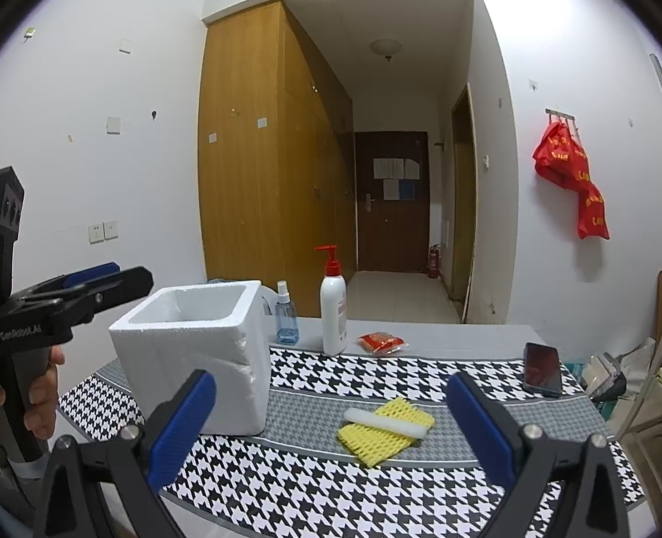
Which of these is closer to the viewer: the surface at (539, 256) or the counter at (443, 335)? counter at (443, 335)
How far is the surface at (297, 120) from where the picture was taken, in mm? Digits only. 1706
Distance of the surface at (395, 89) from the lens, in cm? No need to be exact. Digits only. 312
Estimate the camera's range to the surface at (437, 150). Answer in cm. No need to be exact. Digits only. 348
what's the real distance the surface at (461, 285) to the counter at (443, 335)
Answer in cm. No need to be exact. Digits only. 246
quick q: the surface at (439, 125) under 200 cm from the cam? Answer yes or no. No
